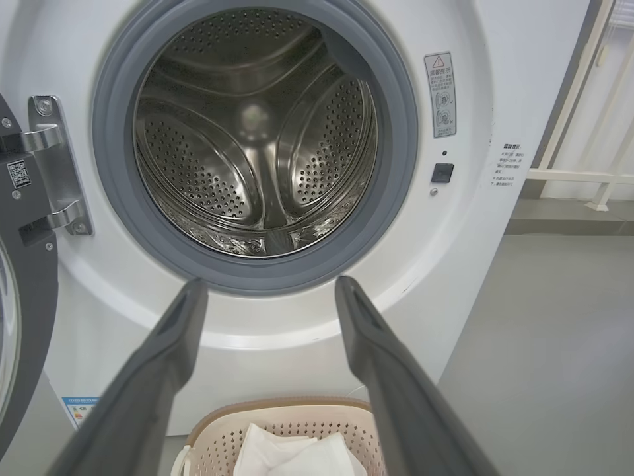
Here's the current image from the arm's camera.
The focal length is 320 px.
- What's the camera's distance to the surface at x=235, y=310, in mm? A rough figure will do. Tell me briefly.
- Approximately 433 millimetres.
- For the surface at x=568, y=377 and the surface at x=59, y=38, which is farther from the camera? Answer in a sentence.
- It's the surface at x=568, y=377.
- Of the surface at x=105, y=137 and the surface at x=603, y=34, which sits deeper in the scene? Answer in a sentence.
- The surface at x=603, y=34 is further.
